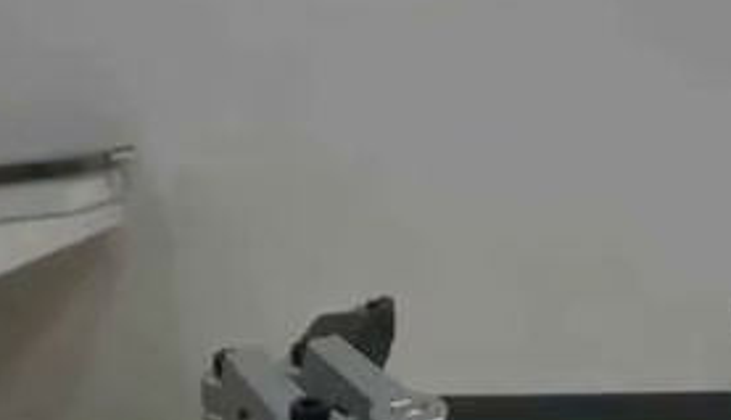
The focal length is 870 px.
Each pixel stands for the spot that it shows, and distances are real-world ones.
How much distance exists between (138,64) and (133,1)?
4.7cm

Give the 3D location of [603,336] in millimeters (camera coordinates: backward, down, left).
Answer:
(-658, 97, -182)

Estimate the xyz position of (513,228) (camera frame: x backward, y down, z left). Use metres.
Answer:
(-0.652, 0.014, -0.112)

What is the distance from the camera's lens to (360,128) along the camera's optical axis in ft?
2.164

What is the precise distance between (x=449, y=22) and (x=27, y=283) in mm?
380

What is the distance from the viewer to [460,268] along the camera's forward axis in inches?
26.23

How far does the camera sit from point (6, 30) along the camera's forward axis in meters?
0.698

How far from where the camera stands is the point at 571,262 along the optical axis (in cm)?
65.0

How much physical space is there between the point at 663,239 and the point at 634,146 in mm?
74

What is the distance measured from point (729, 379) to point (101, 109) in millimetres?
521

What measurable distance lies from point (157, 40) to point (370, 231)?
0.214m

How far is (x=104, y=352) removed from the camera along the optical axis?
731 mm

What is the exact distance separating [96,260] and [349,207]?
0.654 ft

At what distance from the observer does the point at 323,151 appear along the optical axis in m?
0.669

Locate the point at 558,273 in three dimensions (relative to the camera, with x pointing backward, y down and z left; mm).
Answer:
(-653, 48, -147)

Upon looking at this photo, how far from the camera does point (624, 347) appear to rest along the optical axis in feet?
2.155

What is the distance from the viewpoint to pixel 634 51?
1.998 feet

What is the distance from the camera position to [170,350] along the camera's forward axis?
0.721 metres
